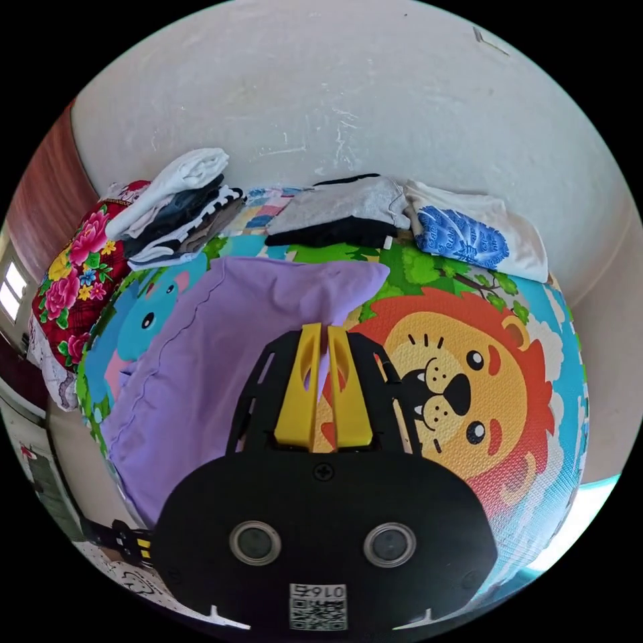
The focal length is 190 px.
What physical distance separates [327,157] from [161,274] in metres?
0.616

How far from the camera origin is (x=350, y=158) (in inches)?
17.26

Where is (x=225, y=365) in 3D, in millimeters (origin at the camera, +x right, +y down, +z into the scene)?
(-138, 54, 239)

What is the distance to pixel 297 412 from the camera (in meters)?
0.067

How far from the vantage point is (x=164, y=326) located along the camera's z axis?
0.942 feet

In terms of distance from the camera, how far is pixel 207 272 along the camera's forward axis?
35.0 cm

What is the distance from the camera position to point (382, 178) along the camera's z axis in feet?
1.264

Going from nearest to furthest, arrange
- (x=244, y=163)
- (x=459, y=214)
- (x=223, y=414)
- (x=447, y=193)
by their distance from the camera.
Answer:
(x=223, y=414)
(x=459, y=214)
(x=447, y=193)
(x=244, y=163)

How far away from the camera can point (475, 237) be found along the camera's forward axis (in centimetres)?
27.3

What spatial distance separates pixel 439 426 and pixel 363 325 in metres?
0.170

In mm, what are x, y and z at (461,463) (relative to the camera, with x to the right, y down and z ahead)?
(166, 165, 152)

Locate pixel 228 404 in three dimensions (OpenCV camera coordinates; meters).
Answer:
(-0.121, 0.099, 0.208)

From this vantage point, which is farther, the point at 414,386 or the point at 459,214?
the point at 459,214

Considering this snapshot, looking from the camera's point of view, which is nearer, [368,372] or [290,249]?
[368,372]

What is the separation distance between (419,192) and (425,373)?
453mm

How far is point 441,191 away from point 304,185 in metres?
0.445

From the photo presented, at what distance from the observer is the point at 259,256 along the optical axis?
0.383m

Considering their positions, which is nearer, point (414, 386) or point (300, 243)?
point (414, 386)

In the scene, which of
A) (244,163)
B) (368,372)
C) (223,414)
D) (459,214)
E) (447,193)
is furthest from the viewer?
(244,163)

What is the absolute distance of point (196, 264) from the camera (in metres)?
0.406

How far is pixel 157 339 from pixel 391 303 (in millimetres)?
423

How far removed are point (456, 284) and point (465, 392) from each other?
0.643 feet

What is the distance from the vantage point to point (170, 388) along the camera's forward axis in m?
0.223
